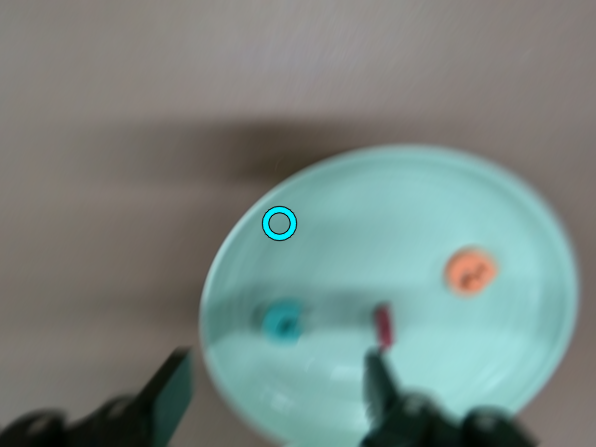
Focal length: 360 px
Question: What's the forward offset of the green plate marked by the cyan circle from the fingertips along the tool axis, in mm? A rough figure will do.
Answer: 27

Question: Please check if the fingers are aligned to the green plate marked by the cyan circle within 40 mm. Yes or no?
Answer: No

